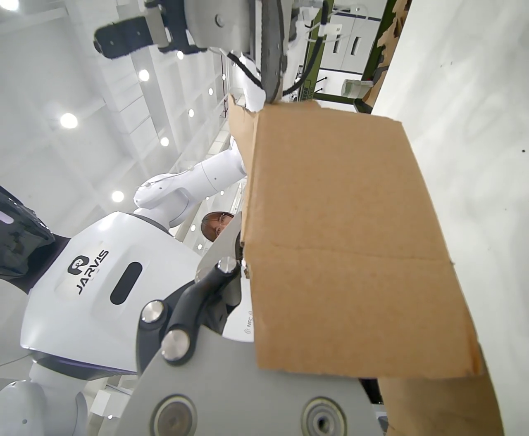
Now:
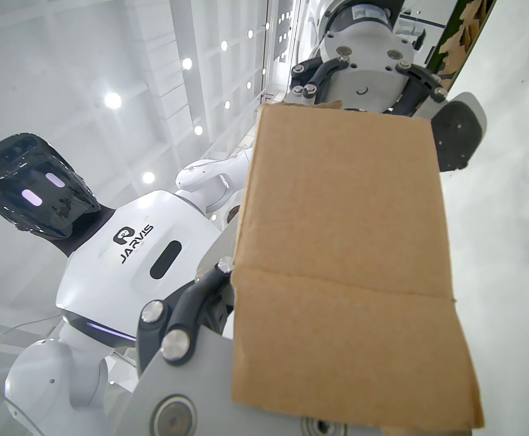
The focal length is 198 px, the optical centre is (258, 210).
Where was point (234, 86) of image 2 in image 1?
[195, 94]
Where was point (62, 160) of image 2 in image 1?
[10, 196]
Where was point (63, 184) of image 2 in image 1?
[12, 220]
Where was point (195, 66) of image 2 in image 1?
[153, 77]
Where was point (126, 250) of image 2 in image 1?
[82, 280]
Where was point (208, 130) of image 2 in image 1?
[175, 140]
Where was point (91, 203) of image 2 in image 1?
[45, 235]
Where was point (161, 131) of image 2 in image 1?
[125, 147]
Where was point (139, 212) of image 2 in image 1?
[95, 238]
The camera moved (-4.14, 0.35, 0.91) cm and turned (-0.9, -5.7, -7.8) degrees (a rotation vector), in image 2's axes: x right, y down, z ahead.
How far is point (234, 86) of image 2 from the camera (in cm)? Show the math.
Match in image 1: (195, 94)
Lens distortion: small
With the camera's turn undone = (195, 94) rotated by (0.9, 5.7, 7.8) degrees = (232, 86)
Parallax in x = 232 − 234 = -2 px, too small to triangulate
Depth ≈ 538.0 cm
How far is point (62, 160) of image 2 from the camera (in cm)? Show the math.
Match in image 1: (10, 196)
Lens distortion: too large to triangulate
Depth ≈ 39.1 cm
